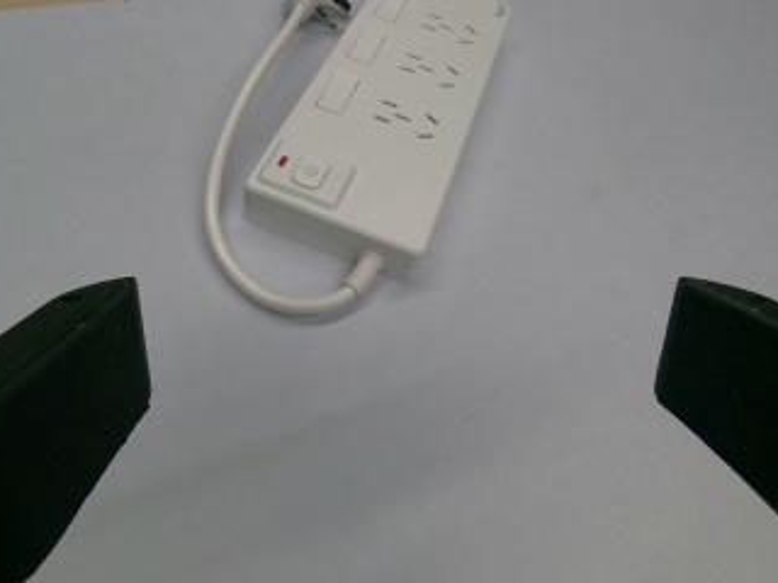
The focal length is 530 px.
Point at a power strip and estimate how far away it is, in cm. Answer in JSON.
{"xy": [346, 185], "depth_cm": 24.1}
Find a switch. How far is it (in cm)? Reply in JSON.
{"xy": [344, 81], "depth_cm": 27.7}
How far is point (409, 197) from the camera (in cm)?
24.4
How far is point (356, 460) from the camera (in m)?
0.205
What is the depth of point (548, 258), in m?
0.272
